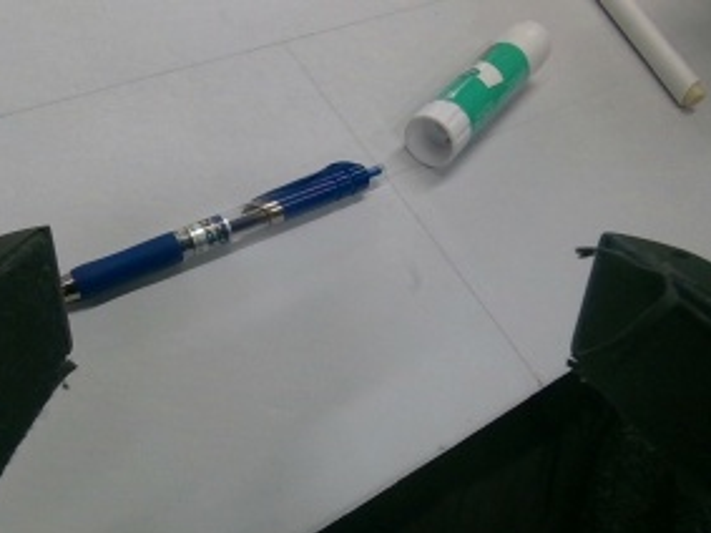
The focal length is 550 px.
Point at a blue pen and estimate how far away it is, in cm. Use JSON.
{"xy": [340, 182], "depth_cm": 22.4}
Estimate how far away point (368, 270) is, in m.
0.217
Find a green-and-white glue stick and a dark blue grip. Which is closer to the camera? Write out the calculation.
Green-and-white glue stick: pixel (471, 101), depth ≈ 23.5 cm
Dark blue grip: pixel (101, 275), depth ≈ 18.8 cm
Depths: 18.8 < 23.5
Answer: dark blue grip
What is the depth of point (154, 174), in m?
0.221
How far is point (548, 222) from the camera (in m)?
0.243
